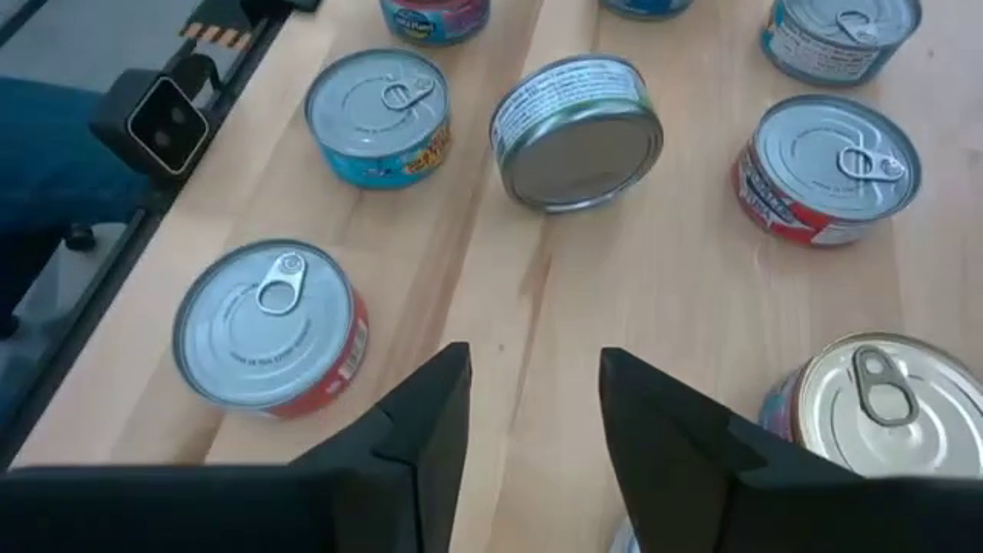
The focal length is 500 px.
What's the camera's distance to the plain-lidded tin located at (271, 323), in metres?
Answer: 0.236 metres
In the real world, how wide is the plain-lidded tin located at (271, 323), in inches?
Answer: 3.5 inches
